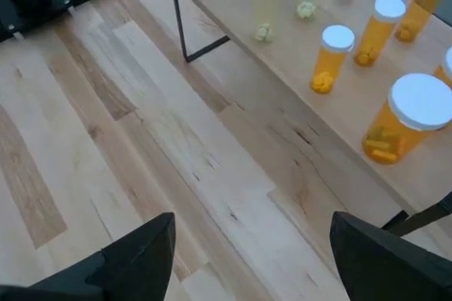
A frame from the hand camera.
<question>What's the approach distance from the fingertips to the white cap located at (x=422, y=101)? Answer in metres.</question>
<answer>0.124 metres from the fingertips.</answer>
<question>Relative to the gripper's current aim, how far over and up or down is the white cap located at (x=422, y=101)? Answer in metres.</question>
<answer>0.128 metres to the right and 0.027 metres up to line up with the white cap located at (x=422, y=101).</answer>
